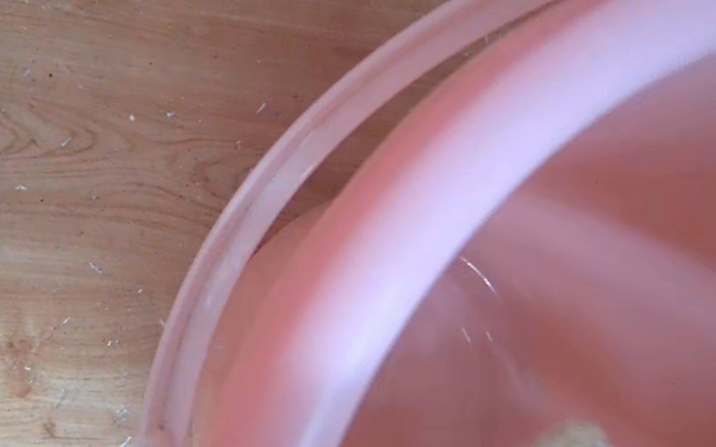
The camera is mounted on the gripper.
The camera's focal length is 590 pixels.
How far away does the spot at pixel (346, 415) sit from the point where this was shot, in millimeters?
67 millimeters
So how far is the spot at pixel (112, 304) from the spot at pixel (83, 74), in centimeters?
10.5 centimeters
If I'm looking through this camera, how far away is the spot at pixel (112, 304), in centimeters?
24.9 centimeters
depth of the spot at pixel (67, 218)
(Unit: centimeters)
24.9 centimeters
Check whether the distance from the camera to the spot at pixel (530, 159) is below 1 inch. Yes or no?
no
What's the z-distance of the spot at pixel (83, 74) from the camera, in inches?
10.4 inches
